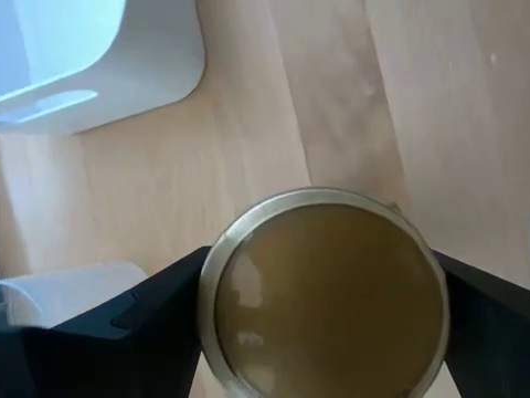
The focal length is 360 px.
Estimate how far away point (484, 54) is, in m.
0.165
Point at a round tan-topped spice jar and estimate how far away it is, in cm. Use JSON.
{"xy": [324, 299], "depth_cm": 8.1}
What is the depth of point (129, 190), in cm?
22.1
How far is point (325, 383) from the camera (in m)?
0.082
